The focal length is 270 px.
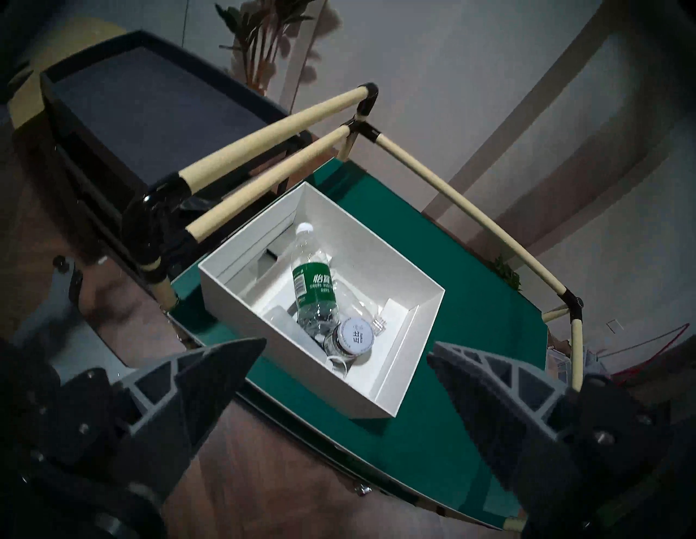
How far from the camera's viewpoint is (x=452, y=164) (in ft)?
5.16

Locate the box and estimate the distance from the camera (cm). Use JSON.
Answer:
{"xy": [375, 240], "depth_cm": 42.5}

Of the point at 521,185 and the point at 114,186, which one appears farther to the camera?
the point at 521,185

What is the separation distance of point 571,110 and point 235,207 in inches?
72.48

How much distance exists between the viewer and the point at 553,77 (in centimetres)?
114.1

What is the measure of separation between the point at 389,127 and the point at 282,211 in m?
1.67

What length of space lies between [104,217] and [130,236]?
2.583ft

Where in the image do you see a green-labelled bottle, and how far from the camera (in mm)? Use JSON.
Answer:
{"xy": [313, 287], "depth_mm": 390}

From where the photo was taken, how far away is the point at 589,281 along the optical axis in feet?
5.24

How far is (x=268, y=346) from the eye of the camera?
1.160ft

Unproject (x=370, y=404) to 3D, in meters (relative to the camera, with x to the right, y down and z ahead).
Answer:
(0.031, 0.159, 0.301)

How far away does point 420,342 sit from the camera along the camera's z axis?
365 millimetres

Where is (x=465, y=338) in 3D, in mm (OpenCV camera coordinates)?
(266, 155, 565)

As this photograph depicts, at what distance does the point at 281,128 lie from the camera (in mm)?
348

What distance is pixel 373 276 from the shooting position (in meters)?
0.48

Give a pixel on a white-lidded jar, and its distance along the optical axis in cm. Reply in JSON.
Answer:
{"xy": [355, 335], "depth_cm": 37.7}

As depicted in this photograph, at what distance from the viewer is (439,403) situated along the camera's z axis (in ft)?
1.54

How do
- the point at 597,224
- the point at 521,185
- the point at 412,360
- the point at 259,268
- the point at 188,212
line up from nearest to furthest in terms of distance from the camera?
1. the point at 412,360
2. the point at 188,212
3. the point at 259,268
4. the point at 597,224
5. the point at 521,185

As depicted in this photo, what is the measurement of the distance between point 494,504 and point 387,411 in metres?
0.39

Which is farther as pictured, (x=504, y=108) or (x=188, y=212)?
(x=504, y=108)
